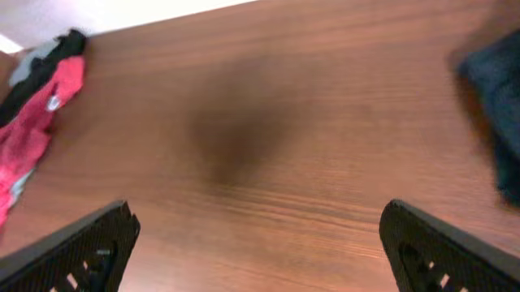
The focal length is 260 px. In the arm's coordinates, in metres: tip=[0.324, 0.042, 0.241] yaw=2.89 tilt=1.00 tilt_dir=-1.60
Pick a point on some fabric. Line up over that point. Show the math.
Fabric: at (490, 67)
Spot straight below the gripper: (329, 282)
Gap right in the picture ≈ 0.208 m
Gap up in the picture ≈ 0.206 m
Picture right, in the arm's axes = (cos(yaw), sin(yaw)) = (cos(2.89), sin(2.89)) = (-0.969, 0.249)
Picture up, in the arm's axes = (-sin(yaw), cos(yaw)) = (-0.249, -0.969)
Move = gap right · picture right + gap up · picture up = 0.208 · (-0.969, 0.249) + 0.206 · (-0.249, -0.969) = (-0.253, -0.148) m
Goal = tip + move = (0.324, 0.042) + (-0.253, -0.148) = (0.071, -0.106) m
Length of the move = √((-0.253)² + (-0.148)²) = 0.293 m
Lined up to begin with (within 0.02 m)? 0.293 ≥ 0.02, so no
